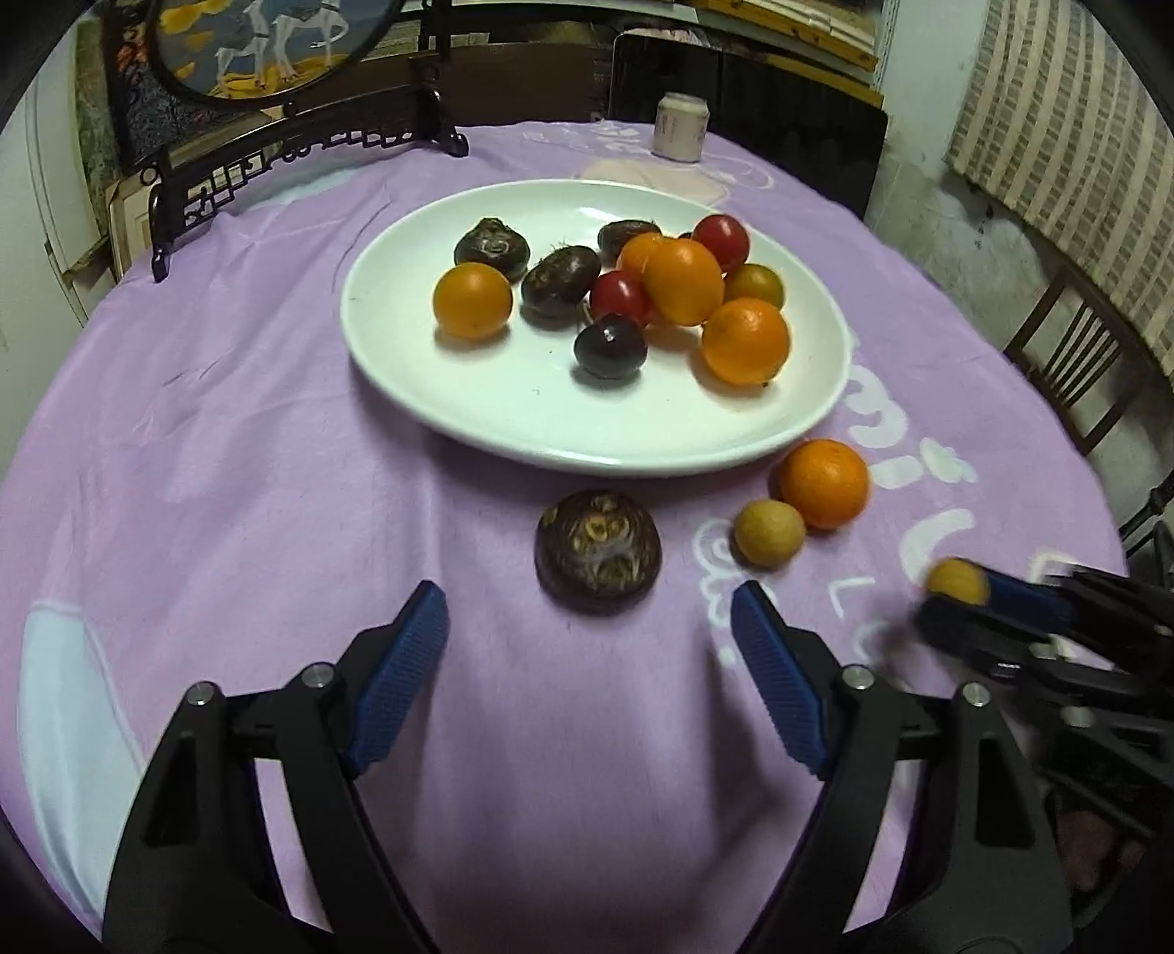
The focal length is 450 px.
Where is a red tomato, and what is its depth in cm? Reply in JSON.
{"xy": [719, 233], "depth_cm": 19.7}
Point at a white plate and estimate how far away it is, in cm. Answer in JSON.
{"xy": [511, 395], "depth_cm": 18.3}
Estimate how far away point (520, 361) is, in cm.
19.6
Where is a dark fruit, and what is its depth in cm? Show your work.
Pixel: (596, 544)
Edge pixels: (535, 552), (660, 552)
Size in the image = 660 − 535 = 125 px
True size ≈ 3.8 cm
Depth = focal length × true size ÷ size in the image = 450 × 3.8 ÷ 125 = 13.7 cm
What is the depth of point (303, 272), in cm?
24.4
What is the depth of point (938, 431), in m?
0.206
